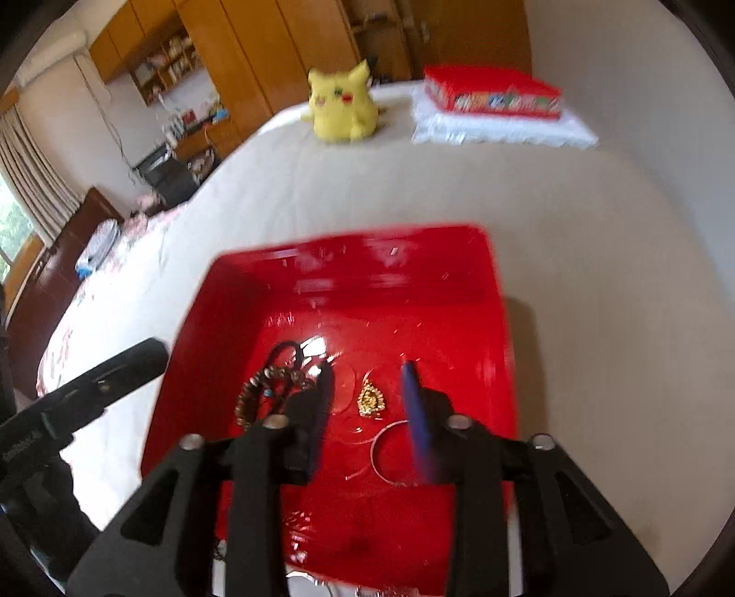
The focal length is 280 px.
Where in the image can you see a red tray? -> column 459, row 285
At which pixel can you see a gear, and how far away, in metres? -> I don't see any gear in this image.
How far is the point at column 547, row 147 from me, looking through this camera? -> About 0.346 m from the camera.
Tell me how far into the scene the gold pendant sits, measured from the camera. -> Somewhere near 0.202 m.
